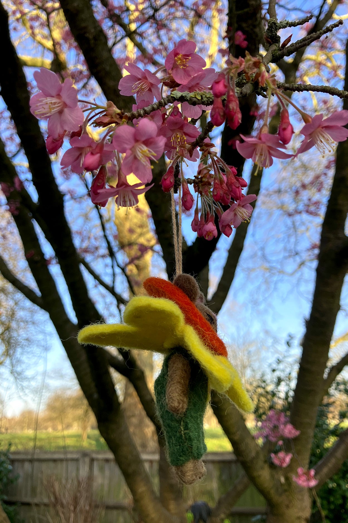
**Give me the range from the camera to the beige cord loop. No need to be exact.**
27 centimetres

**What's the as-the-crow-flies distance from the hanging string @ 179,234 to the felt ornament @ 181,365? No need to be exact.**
8 centimetres

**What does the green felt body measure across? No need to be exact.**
2 centimetres

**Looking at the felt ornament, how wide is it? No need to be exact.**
10 centimetres

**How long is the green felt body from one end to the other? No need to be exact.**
6 centimetres

